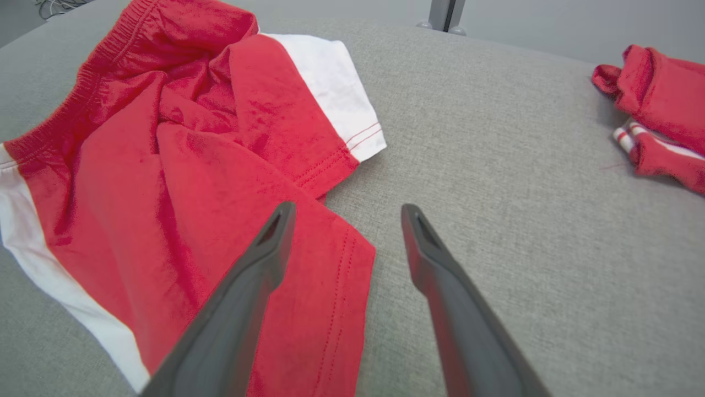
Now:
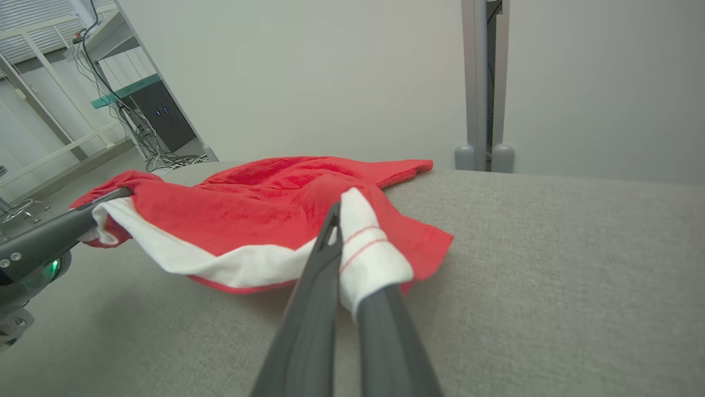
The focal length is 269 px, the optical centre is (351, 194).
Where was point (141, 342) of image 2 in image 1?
hidden
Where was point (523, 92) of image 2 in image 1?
out of view
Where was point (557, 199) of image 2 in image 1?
[494, 51]
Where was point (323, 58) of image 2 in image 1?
out of view
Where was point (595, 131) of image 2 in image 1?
[533, 27]
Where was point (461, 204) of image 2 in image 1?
[423, 44]
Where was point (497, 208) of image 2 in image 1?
[450, 50]
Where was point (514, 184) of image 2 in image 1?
[465, 39]
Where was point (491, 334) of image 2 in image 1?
[435, 113]
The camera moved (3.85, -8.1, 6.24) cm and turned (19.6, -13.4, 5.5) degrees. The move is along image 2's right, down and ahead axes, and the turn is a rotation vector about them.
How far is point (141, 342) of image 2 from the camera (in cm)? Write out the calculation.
Match in image 1: hidden, so can't triangulate
Depth by eye ~ 20.9 cm
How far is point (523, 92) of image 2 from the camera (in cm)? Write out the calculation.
Match in image 1: out of view, so can't triangulate
Depth by eye ~ 44.2 cm
